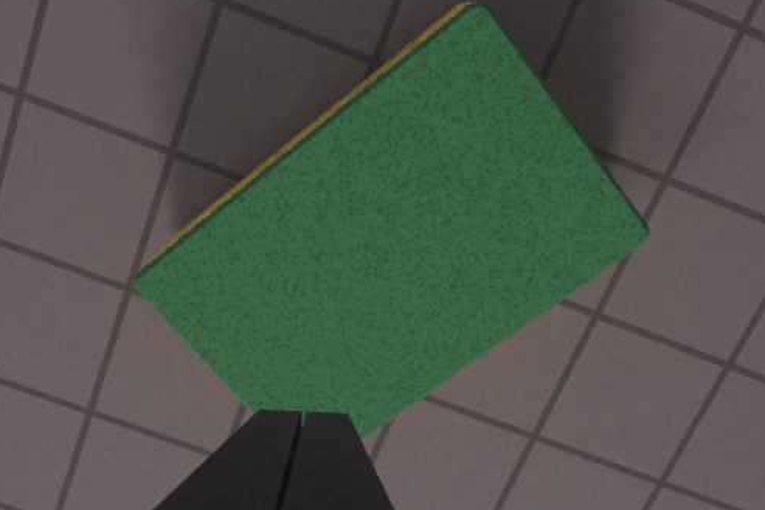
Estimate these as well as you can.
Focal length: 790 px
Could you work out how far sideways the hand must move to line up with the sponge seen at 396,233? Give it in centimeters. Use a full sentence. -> Centering the tool tip on the sponge seen at 396,233 calls for a sideways translation of 1.4 cm right.
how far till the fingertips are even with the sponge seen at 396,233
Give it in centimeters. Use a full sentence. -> The gripper's remaining advance to be level with the sponge seen at 396,233 is 7.0 cm.
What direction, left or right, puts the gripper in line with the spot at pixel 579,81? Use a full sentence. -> To bring the tool in line with the spot at pixel 579,81, nudge it right.
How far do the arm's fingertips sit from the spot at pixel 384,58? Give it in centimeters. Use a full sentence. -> The separation between the fingertips and the spot at pixel 384,58 measures 11.8 cm.
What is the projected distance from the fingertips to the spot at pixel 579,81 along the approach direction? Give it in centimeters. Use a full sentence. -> In the pointing direction, the distance still to close between the jaws and the spot at pixel 579,81 is 10.8 cm.
